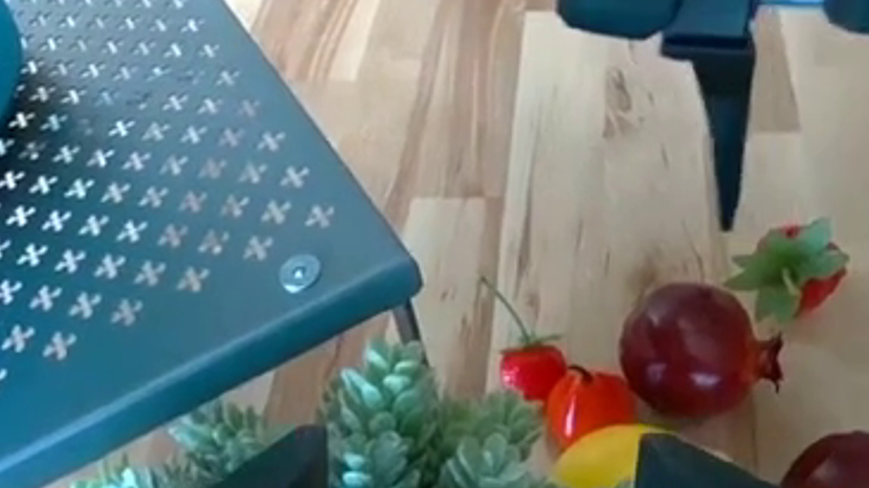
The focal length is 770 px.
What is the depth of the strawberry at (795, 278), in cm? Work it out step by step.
Physical size ≈ 3.4 cm
Endpoints: (764, 236), (815, 305)
Size in the image = √((815 - 764)² + (305 - 236)²) = 86 px
Depth = focal length · physical size / size in the image = 770 · 3.4 / 86 = 30.4 cm
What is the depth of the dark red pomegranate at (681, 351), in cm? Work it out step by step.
Physical size ≈ 5.6 cm
Endpoints: (620, 351), (779, 351)
Size in the image = 779 - 620 = 159 px
Depth = focal length · physical size / size in the image = 770 · 5.6 / 159 = 27.1 cm
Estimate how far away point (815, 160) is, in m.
0.364
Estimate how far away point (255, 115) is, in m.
0.211
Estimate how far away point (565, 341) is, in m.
0.325
